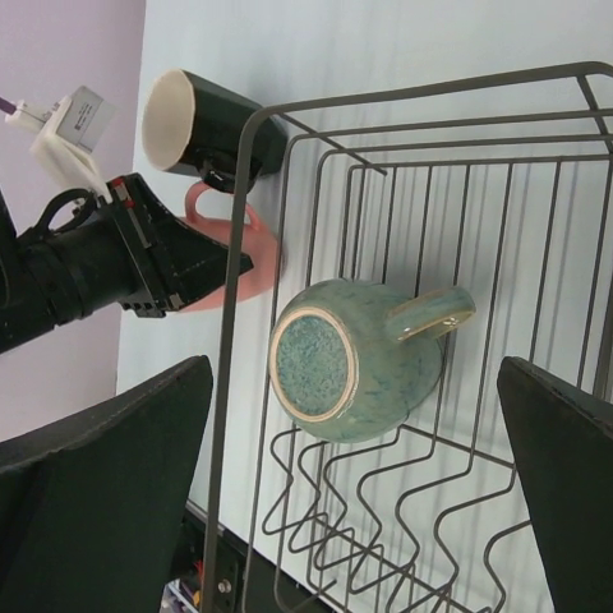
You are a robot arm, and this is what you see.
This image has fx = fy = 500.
If you pan a magnifier downward starting at the photo's top edge, which of the pink mug or the green speckled cup at (356,350) does it pass over first?

The pink mug

If the arm on the image's left takes whichever of the two is further left, which does it take, the green speckled cup at (356,350) or the pink mug?

The pink mug

If an editor dragged the two together until they overlapped, respecting occlusion by depth, which of the green speckled cup at (356,350) or the pink mug would stay fully visible?

The green speckled cup

Should a centred tool travel towards or away from the left side of the frame to grab the rack at (419,190)?

Away from

